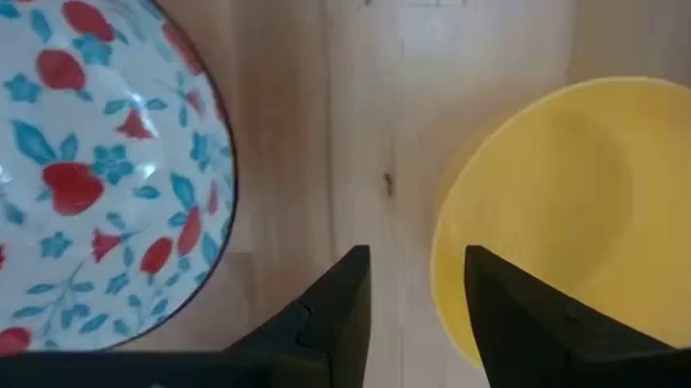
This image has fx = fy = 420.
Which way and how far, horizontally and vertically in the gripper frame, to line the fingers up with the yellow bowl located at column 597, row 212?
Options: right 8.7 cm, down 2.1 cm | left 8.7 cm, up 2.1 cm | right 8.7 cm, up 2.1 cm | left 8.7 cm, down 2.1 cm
right 8.7 cm, down 2.1 cm
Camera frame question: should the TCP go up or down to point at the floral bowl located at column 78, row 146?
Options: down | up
up
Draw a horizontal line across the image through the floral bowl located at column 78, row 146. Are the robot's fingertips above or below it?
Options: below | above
below
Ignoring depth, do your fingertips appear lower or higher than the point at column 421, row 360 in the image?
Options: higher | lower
higher
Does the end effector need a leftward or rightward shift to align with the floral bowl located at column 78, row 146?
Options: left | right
left
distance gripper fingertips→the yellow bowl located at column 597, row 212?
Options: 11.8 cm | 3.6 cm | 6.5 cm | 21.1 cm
11.8 cm
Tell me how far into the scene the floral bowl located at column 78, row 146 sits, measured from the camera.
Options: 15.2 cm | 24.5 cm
15.2 cm
